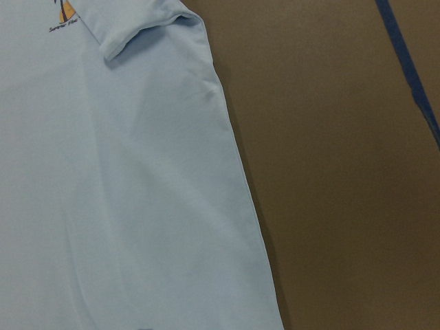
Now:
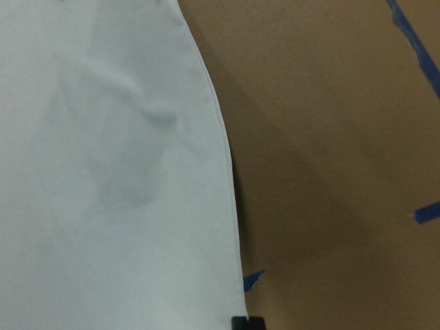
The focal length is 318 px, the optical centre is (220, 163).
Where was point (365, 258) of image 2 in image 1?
out of view
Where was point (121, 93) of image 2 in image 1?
[158, 184]
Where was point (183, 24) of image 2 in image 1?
[228, 127]
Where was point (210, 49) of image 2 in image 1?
[251, 160]
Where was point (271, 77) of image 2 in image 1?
[308, 205]
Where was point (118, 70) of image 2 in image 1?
[158, 160]
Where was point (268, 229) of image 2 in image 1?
out of view
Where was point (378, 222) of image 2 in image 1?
out of view
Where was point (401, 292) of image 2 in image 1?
out of view
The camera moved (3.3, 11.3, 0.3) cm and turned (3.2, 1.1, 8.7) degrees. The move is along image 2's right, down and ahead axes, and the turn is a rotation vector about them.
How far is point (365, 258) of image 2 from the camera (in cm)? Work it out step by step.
In image 1: out of view, so can't triangulate
Depth ≈ 23.4 cm
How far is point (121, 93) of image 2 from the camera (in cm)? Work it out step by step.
In image 1: (158, 184)
Lens distortion: small
Without the rotation = (158, 184) rotated by (-3.2, -1.1, -8.7) degrees = (157, 212)
Parallax in y = 212 - 93 = 119 px
Pixels from centre = 212 - 163 = 49 px
Depth = (focal length * move down - pixels from centre * move ahead) / parallax = (318 * 11.3 - 49 * 0.3) / 119 = (3593.4 - 14.7) / 119 = 3578.7 / 119 = 30.1 cm
